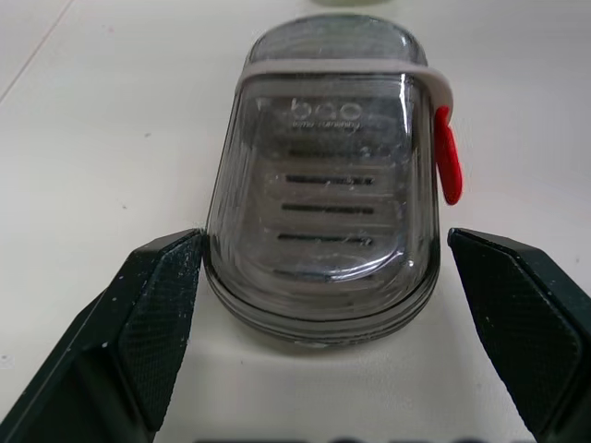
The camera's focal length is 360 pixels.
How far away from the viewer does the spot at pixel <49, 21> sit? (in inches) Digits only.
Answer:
8.2
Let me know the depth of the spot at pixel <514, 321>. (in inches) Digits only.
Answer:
2.8
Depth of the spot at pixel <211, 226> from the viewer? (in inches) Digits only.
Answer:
3.7
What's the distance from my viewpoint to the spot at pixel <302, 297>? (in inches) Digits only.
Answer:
3.4
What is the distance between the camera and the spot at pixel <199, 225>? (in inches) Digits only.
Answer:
4.7
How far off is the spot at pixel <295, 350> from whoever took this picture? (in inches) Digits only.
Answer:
4.0
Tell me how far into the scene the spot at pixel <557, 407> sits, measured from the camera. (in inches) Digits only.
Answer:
2.4
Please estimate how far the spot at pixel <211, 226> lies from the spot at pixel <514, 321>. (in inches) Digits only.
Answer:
2.8
